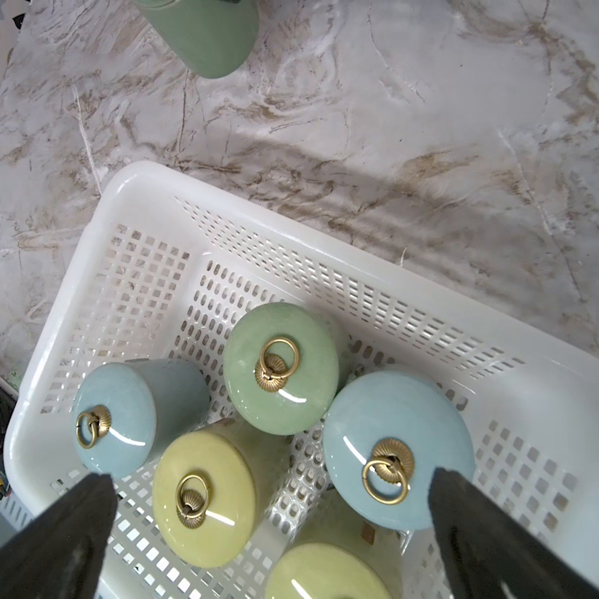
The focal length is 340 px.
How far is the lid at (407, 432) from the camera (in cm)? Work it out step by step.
Actual size ~ 7.7 cm
Opposite edges: (347, 502), (441, 394)
Size in pixels = sqrt((441 - 347)**2 + (502 - 394)**2) = 143 px
Depth = focal length * actual size / size in pixels = 340 * 7.7 / 143 = 18.3 cm
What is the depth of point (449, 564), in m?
0.09
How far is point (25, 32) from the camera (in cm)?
48.9
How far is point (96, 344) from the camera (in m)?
0.29
